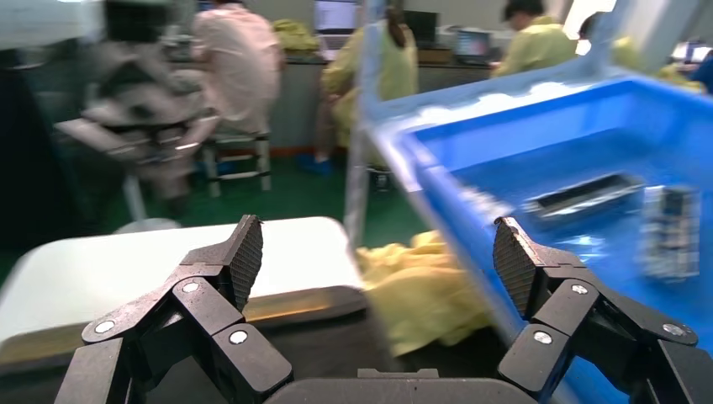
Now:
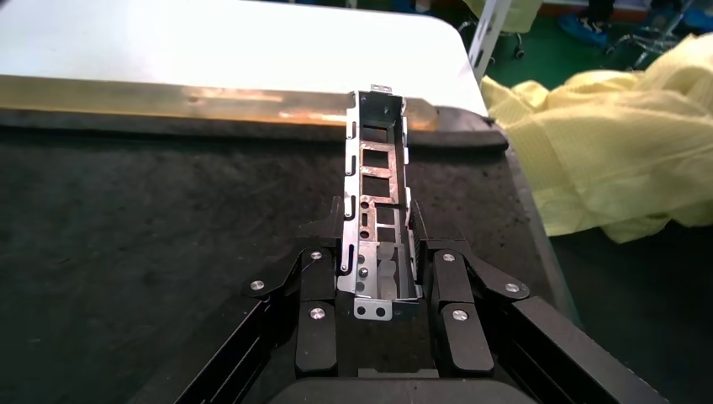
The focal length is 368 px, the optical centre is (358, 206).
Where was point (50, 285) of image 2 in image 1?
out of view
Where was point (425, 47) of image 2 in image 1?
[318, 242]
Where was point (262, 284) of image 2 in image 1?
on the gripper
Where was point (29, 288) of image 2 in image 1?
out of view
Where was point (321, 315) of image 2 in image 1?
on the gripper
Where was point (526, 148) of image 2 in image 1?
[386, 299]
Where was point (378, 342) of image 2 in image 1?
out of view
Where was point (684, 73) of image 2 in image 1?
hidden
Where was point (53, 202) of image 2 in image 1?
out of view
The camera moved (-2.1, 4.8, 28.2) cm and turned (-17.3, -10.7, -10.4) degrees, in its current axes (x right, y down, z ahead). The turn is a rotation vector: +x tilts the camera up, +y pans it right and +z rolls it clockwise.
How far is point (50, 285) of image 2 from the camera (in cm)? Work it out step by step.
Match in image 1: out of view, so can't triangulate
Estimated depth ~ 22.4 cm
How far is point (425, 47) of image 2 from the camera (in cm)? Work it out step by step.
Match in image 1: (318, 242)
Lens distortion: small
Corrected for the turn = (318, 242) rotated by (17.3, 10.7, 10.4) degrees = (391, 128)
Shift in y = 128 - 47 = 81 px
Pixels from centre = 128 - 206 = -78 px
Depth = (focal length * move down - pixels from centre * move ahead) / shift = (368 * 4.8 - (-78) * 28.2) / 81 = (1766.4 - (-2199.6)) / 81 = 3966 / 81 = 49.0 cm
